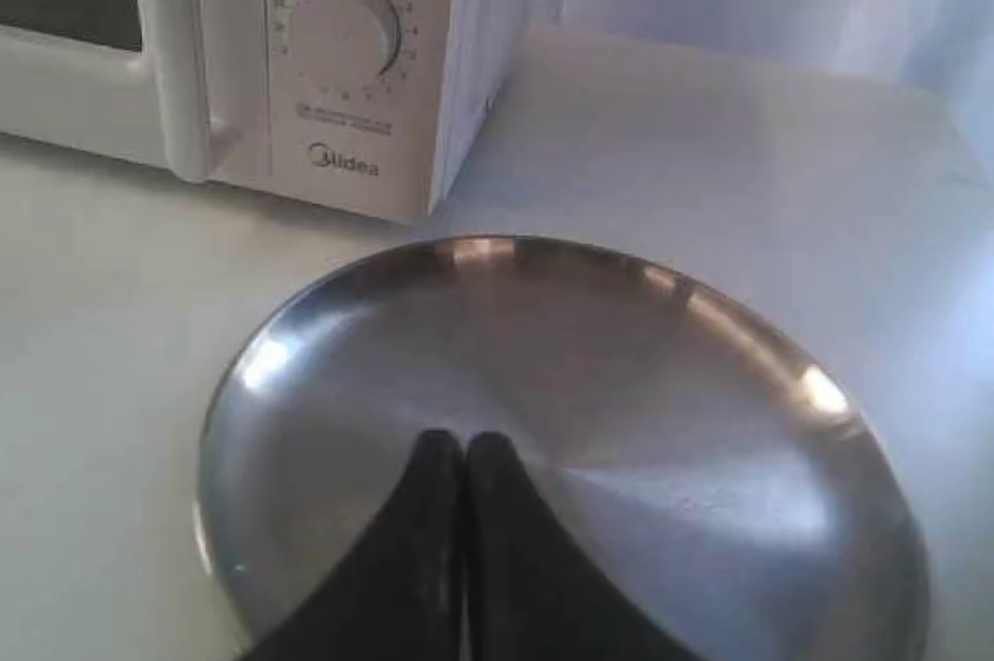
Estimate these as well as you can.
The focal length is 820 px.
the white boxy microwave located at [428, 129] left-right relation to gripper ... left
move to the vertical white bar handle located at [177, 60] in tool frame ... 123 mm left, 35 mm up and 281 mm forward
